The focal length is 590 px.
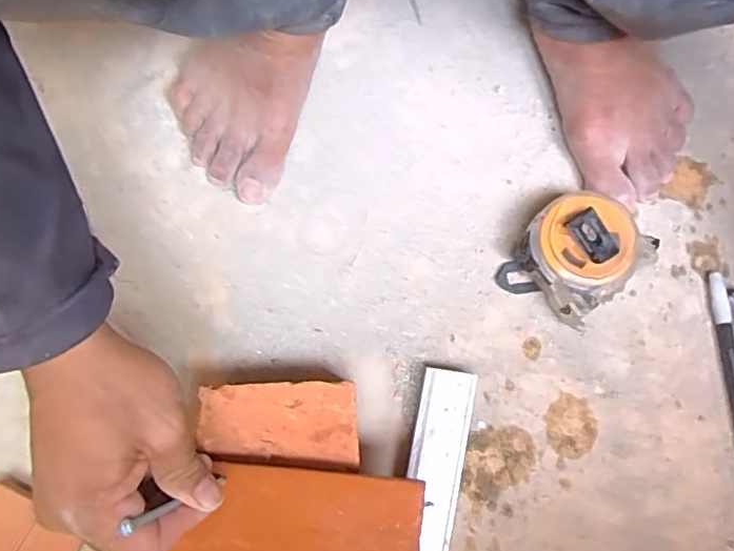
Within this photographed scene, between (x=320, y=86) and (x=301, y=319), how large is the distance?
179 millimetres

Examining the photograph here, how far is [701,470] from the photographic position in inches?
15.51

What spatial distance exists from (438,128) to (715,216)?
0.212 metres

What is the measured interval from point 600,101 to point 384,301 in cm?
20.4

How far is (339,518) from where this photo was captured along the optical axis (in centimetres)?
32.2

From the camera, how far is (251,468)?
32.9 cm

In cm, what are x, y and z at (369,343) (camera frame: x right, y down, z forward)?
(0.1, 4.8, 41.3)

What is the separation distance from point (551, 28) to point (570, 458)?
29.6cm

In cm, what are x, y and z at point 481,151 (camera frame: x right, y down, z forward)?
(8.6, -9.3, 44.6)

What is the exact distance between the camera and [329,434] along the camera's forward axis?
0.350 metres

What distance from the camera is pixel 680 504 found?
0.389m

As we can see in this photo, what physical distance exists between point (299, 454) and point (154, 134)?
0.260 m

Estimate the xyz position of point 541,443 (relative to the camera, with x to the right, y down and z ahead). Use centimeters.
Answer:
(11.8, 11.4, 39.9)

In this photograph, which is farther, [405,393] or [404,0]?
[404,0]

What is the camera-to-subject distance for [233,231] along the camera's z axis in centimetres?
42.5

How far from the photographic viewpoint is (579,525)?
38.7 centimetres

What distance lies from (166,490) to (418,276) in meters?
0.219

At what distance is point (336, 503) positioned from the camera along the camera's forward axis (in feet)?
1.067

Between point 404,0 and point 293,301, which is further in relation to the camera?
point 404,0

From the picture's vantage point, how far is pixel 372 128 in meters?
0.448

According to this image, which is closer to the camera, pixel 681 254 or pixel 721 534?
pixel 721 534
